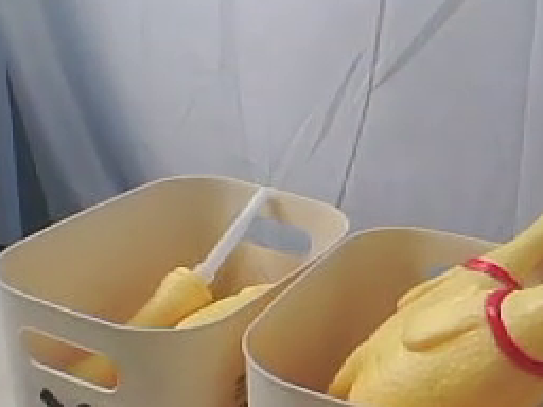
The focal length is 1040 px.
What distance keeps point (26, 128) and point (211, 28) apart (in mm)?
387

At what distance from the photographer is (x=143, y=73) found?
42.93 inches

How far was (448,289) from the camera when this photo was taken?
0.671 meters

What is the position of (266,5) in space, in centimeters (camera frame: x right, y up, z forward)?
(-0.5, 18.5, 98.1)

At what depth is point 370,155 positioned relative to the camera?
3.210 ft

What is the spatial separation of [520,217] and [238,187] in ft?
0.848

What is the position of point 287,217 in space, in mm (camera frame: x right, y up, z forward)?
(13, -11, 827)

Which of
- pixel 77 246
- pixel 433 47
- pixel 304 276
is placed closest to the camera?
pixel 304 276

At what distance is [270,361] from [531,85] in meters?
0.378

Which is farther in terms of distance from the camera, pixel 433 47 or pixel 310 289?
pixel 433 47

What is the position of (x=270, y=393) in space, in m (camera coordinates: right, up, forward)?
(-0.001, -0.105, 0.574)

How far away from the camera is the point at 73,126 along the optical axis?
1.247m

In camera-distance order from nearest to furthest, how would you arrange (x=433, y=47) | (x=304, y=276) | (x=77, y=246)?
(x=304, y=276) < (x=77, y=246) < (x=433, y=47)

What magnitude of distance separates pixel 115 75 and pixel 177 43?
0.329 feet

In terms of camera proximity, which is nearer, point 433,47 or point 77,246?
point 77,246

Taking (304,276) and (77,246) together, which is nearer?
(304,276)

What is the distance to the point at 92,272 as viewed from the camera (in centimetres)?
79.8

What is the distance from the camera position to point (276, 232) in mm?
873

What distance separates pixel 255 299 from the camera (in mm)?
647

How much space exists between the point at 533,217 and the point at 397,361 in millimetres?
397

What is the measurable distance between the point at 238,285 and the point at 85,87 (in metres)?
0.403

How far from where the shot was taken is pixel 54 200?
1333 millimetres

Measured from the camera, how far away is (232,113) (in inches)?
41.16
